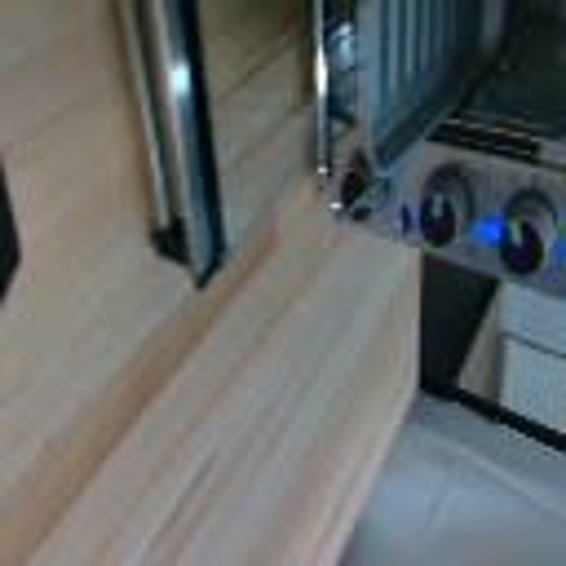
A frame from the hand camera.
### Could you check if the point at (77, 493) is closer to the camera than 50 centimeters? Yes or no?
Yes.

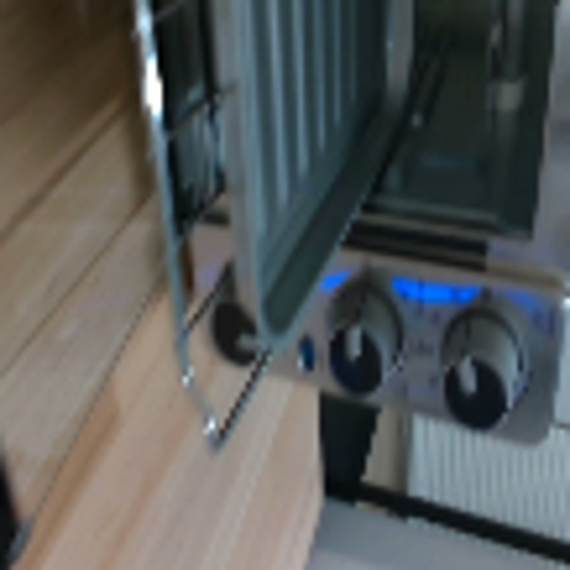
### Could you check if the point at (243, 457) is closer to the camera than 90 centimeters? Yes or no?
Yes.

